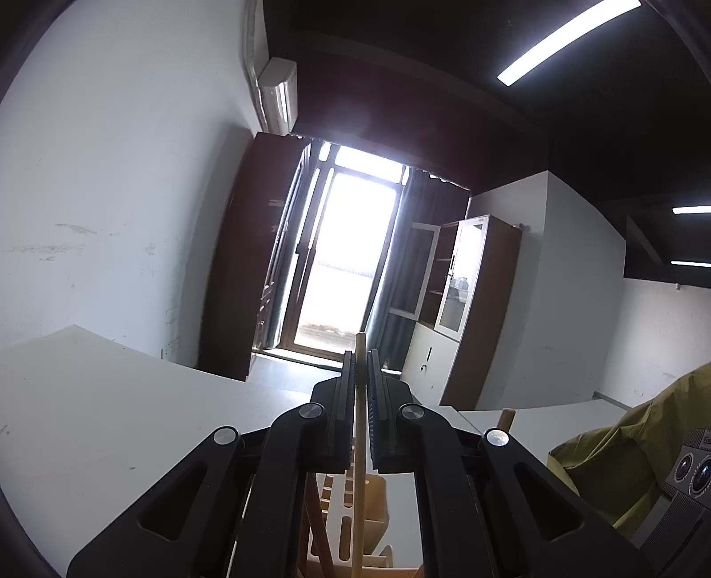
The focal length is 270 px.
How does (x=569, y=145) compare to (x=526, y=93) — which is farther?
(x=569, y=145)

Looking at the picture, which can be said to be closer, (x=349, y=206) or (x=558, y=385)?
(x=558, y=385)

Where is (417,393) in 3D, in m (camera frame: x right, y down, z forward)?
(0.591, 0.955, 2.536)

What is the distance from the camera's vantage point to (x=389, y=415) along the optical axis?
82 millimetres

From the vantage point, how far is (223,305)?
191.4 centimetres

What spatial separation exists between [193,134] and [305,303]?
7.922 ft

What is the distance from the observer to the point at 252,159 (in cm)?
179.4

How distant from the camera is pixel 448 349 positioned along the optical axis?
2260 mm

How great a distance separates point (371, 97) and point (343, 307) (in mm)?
2387

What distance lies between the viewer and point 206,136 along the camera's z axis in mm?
1096

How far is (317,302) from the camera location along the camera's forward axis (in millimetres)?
3241

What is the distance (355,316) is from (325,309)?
14.36 inches

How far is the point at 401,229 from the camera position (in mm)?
3092

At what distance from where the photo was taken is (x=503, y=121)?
2.083 meters

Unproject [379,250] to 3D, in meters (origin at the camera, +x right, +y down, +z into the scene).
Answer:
(0.256, -0.559, 3.255)

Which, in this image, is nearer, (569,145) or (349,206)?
(569,145)

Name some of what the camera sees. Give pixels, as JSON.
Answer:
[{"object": "olive-green bag", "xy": [630, 449]}, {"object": "cream slotted utensil holder", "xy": [347, 524]}, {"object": "thin pale wooden stick", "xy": [360, 427]}, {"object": "white table", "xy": [89, 413]}]

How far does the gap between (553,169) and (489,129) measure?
2.834 feet
